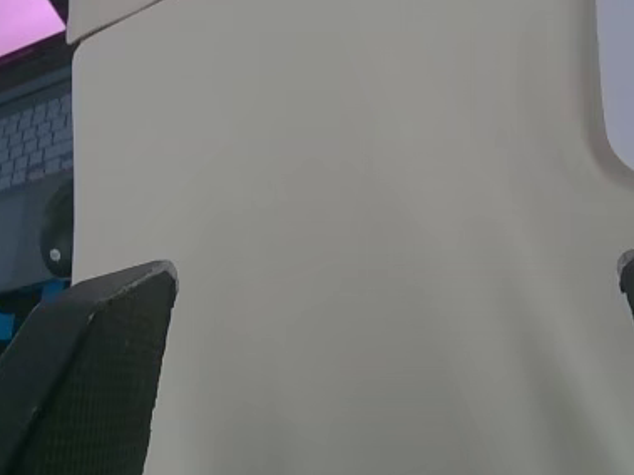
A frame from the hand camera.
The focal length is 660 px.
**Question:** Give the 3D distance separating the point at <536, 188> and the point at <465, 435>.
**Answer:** 7.5 cm

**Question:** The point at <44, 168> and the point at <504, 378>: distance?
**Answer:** 59.8 cm

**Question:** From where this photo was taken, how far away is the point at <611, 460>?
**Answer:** 15.0 cm

